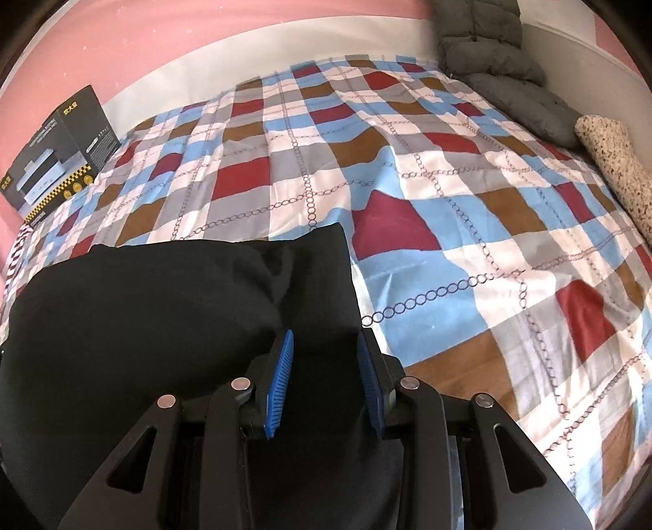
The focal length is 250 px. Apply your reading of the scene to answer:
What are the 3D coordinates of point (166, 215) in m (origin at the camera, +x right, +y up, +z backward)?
(-0.193, 0.073, -0.258)

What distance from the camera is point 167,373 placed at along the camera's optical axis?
11.4 centimetres

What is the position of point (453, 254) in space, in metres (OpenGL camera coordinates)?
(0.099, 0.016, -0.175)

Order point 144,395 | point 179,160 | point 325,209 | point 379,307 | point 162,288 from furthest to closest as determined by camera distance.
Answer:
point 179,160 → point 325,209 → point 379,307 → point 162,288 → point 144,395

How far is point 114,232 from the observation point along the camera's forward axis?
0.856 feet

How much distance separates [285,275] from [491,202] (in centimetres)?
22.3

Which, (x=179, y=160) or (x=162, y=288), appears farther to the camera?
(x=179, y=160)

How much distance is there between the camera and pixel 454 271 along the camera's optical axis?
161mm

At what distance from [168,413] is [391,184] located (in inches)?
9.33

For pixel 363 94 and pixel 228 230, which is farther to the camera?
pixel 363 94

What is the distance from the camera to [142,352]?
0.376 feet

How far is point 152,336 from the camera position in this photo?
0.119 m

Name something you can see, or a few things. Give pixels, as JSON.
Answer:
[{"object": "speckled pillow", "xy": [619, 162]}, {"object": "grey padded jacket", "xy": [501, 69]}]

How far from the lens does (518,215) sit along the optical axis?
7.92 inches

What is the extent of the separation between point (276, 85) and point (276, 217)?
0.485 meters

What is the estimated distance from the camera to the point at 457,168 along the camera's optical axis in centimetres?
25.0

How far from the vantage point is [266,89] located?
0.477 metres

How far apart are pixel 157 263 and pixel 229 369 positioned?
0.281 ft
